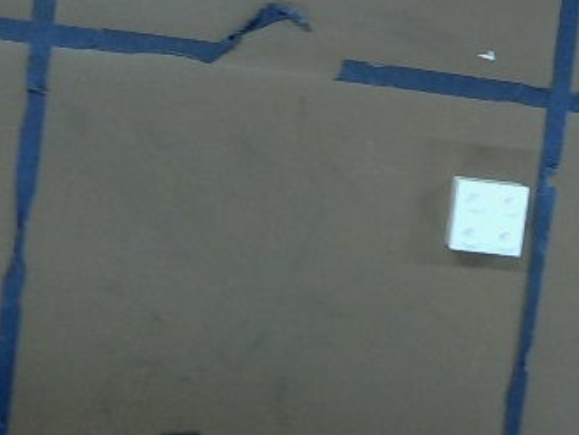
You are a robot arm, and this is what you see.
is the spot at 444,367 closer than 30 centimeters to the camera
No
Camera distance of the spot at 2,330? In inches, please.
Approximately 15.6 inches
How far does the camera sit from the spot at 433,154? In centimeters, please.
Approximately 37.4 centimeters
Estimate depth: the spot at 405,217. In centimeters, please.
Approximately 37.8 centimeters
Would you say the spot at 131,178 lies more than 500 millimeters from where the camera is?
No
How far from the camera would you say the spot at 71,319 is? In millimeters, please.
Approximately 393 millimeters
